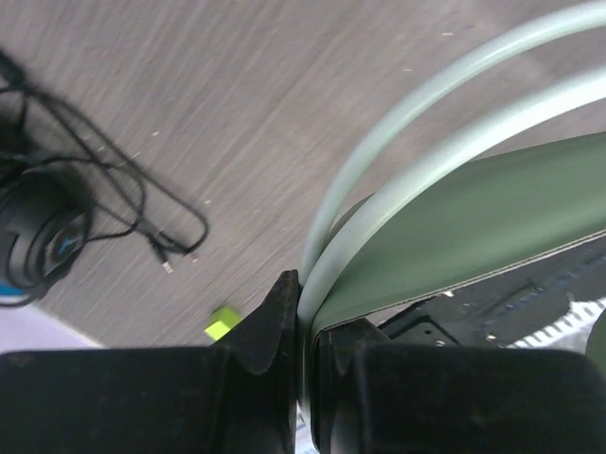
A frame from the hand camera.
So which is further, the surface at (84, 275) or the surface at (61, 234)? The surface at (84, 275) is more distant.
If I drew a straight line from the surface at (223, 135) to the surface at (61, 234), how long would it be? About 158 mm, straight-line.
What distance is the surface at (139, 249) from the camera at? Depth: 420 mm.
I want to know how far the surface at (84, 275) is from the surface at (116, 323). I get 73 mm.
